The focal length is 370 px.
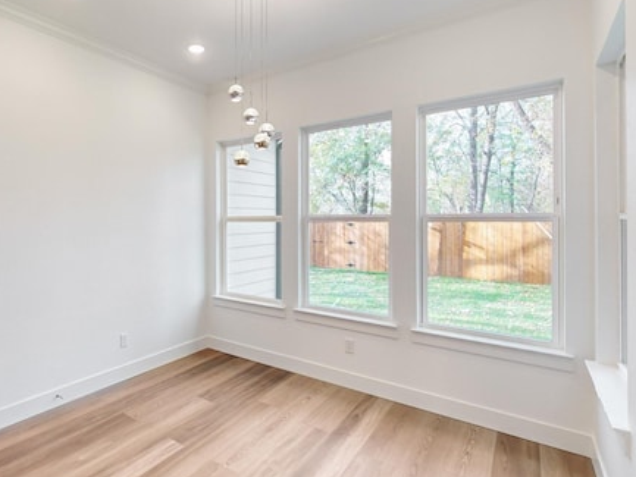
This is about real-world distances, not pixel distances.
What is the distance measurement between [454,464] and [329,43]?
10.3 ft

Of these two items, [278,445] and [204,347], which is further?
[204,347]

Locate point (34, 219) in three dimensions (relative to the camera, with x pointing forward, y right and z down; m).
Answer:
(2.53, -2.10, -0.14)

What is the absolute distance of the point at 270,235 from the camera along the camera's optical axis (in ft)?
12.8

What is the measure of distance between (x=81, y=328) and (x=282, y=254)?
185 centimetres

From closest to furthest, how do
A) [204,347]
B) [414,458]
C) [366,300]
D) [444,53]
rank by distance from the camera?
[414,458] < [444,53] < [366,300] < [204,347]

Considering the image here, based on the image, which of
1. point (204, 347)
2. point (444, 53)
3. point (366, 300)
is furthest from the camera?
point (204, 347)

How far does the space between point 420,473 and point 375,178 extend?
6.92 ft

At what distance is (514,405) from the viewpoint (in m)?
2.71

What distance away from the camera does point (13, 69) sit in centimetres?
237

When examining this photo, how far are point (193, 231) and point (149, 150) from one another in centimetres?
98

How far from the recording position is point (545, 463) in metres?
2.43

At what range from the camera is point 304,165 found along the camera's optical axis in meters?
3.57

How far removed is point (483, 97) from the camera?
9.16ft

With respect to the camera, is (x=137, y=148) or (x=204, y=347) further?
(x=204, y=347)

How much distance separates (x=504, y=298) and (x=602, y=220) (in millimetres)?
792

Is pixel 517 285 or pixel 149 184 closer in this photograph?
pixel 517 285

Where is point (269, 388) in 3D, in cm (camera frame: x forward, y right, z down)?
(324, -44, 127)

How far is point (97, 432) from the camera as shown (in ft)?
7.98

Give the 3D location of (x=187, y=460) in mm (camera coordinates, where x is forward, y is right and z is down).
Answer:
(2223, -797, 1321)

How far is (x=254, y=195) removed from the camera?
13.2ft

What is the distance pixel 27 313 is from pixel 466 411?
323 centimetres

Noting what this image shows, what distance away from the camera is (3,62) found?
2316mm
